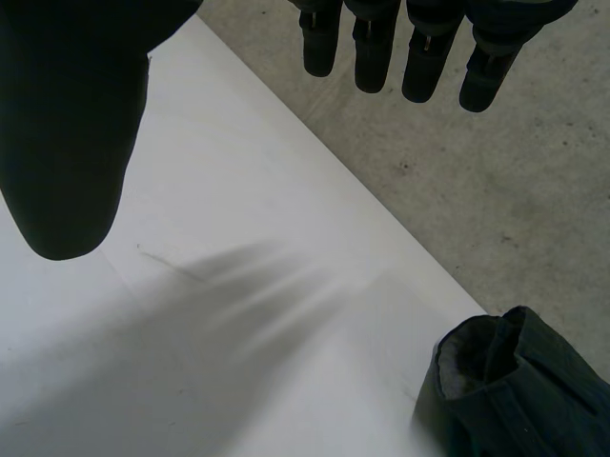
Give the pixel coordinates of a dark garment. If it isn't there, say "none". -> (505, 390)
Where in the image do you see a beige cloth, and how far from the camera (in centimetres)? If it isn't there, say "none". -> none
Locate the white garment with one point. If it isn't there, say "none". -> none
